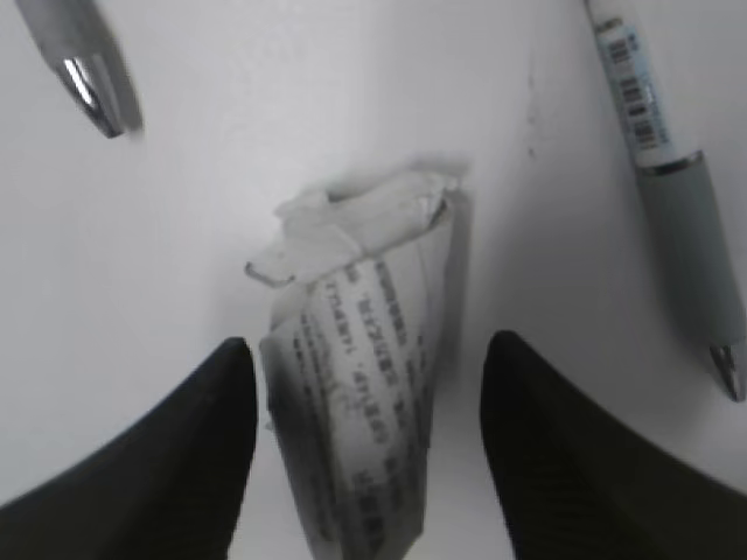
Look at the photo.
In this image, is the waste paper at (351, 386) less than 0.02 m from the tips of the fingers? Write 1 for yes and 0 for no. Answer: 0
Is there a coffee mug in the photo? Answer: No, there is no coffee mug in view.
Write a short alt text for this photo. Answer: A crumpled piece of printed paper or wrapper lies on a white surface between two pens, with dark gripper fingers in front.
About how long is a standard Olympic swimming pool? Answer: 50 metres
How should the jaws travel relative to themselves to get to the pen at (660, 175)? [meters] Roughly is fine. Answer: 0.05 m to the right, 0.04 m up, 0.00 m forward
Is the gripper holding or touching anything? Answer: No, its two dark fingers are open on either side of a crumpled item and don't appear to be touching it.
